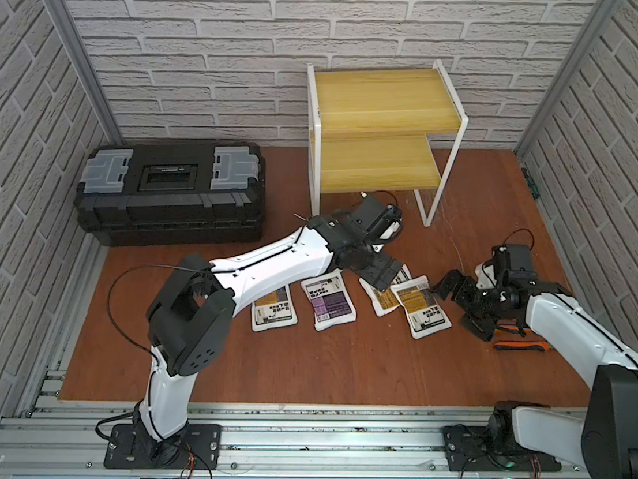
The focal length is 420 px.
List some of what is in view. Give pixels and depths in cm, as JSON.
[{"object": "black plastic toolbox", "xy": [127, 193], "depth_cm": 90.4}]
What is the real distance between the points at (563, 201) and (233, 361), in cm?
90.1
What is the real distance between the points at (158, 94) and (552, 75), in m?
1.029
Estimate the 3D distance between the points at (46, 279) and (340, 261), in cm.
68.0
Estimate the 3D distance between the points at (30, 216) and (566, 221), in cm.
124.2
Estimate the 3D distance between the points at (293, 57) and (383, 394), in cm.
78.4
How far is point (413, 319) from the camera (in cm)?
89.4
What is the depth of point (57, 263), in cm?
95.9
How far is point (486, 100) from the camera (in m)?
1.134
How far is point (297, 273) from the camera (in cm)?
58.2
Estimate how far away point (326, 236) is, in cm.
62.2
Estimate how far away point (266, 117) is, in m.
1.179
